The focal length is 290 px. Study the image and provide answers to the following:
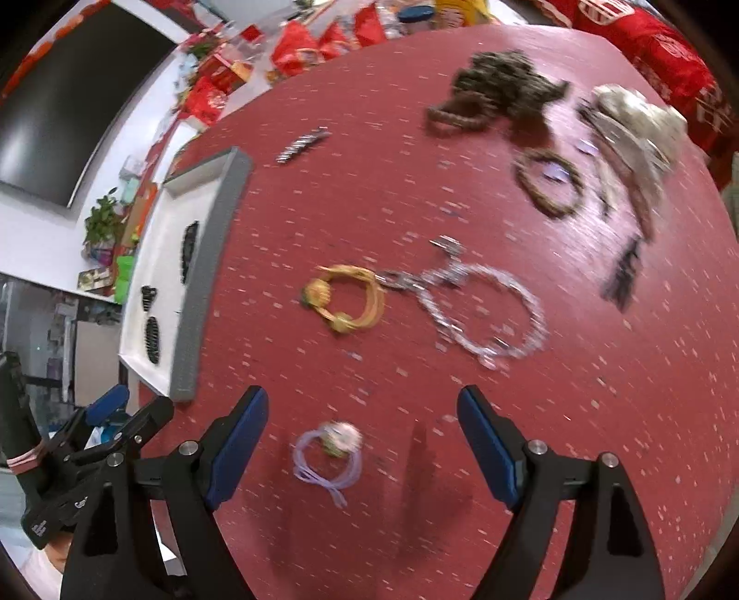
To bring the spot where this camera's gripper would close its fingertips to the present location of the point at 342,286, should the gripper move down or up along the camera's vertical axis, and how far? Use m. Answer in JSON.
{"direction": "up", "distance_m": 0.057}

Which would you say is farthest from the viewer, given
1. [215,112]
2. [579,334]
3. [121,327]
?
[215,112]

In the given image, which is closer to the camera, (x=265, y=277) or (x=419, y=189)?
(x=419, y=189)

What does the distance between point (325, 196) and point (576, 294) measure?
21.1cm

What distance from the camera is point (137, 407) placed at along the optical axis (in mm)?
876

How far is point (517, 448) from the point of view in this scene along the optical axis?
7.0 cm

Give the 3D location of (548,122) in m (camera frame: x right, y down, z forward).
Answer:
(0.159, -0.164, 0.160)

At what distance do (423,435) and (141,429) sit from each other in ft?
0.581

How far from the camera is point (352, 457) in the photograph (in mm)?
181

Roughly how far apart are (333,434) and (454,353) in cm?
9.5

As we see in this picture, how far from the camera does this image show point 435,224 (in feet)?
0.617

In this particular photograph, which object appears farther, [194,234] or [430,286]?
[194,234]

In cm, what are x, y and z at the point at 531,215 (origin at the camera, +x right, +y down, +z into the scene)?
(11.6, -6.8, 16.1)

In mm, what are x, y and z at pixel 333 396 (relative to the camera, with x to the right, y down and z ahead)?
(-20, 58, 196)

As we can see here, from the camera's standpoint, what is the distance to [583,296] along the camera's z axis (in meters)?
0.139

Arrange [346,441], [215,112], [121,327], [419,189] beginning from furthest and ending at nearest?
[215,112] → [121,327] → [419,189] → [346,441]

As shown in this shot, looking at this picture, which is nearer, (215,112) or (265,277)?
(265,277)

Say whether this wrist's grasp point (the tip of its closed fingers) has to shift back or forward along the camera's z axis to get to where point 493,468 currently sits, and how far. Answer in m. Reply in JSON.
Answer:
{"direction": "back", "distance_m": 0.054}

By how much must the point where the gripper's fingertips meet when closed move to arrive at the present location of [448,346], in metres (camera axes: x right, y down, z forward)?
(0.053, -0.017, 0.041)

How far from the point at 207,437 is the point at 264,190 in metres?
0.265

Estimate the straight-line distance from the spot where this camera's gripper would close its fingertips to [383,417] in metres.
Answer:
0.060

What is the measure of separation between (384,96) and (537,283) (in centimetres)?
24.0

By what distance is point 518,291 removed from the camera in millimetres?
158

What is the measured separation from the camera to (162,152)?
1.290 m

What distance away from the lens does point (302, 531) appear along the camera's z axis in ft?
0.608

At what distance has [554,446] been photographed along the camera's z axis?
0.130 metres

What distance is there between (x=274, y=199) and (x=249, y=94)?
2093 mm
